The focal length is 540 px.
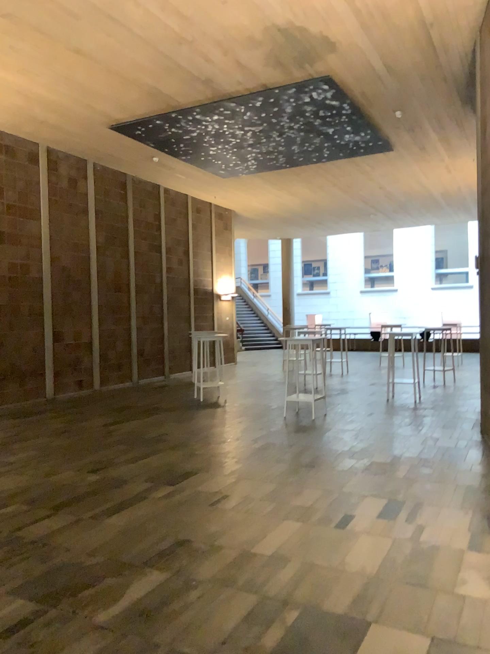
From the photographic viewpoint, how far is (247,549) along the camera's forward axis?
3541 millimetres

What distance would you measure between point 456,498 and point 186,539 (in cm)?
220

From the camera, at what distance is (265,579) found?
3.13m

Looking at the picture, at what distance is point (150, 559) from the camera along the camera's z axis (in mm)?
3410

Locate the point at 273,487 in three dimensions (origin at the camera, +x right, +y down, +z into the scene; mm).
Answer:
(235, 1411, 4707)

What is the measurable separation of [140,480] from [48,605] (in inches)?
81.0

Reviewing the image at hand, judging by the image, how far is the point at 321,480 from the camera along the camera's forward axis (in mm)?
4855

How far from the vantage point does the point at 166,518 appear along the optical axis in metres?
4.09

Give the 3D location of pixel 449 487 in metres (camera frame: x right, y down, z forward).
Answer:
(1.71, 1.37, 4.57)

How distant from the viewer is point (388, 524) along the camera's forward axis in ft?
12.8

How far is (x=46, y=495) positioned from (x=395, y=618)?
3032 mm

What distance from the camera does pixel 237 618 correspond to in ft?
8.96

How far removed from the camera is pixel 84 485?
15.7ft

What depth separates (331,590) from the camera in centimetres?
300

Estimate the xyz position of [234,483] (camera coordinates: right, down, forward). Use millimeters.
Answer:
(-100, 1410, 4855)
